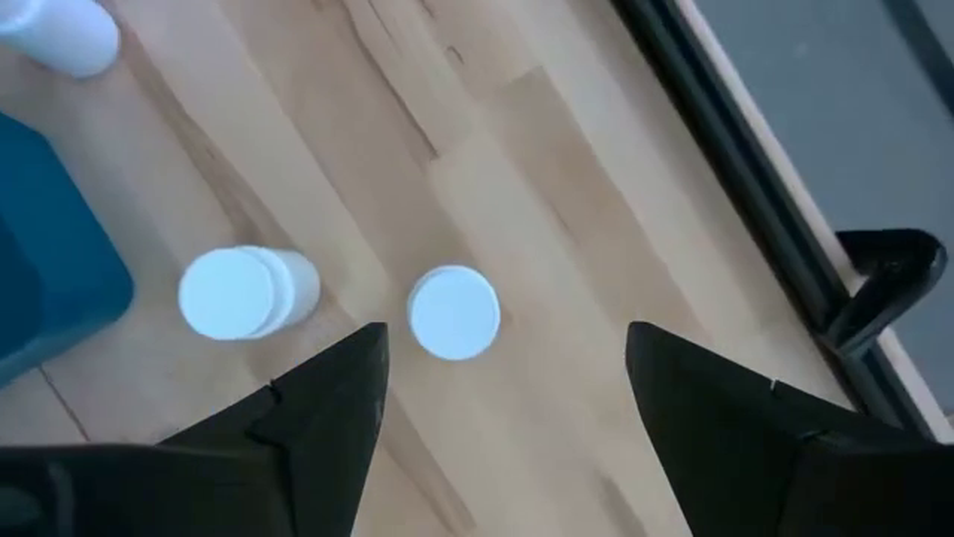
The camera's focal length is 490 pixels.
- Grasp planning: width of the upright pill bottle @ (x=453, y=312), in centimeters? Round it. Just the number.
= 4
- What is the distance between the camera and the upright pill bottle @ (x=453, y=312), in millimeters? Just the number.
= 190
